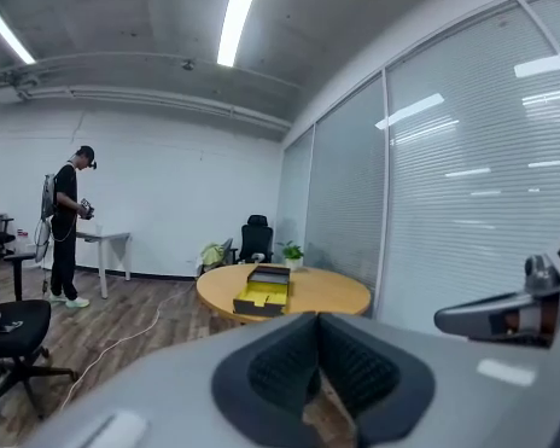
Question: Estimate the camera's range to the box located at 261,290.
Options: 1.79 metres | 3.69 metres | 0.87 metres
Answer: 0.87 metres

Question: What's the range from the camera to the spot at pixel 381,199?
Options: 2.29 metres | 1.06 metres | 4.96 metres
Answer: 1.06 metres

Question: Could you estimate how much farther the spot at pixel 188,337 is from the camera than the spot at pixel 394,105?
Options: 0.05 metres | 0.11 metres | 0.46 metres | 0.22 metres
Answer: 0.46 metres

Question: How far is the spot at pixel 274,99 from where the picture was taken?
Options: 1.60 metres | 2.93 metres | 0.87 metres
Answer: 2.93 metres

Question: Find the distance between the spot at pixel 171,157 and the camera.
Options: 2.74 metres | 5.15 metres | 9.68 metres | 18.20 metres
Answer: 2.74 metres

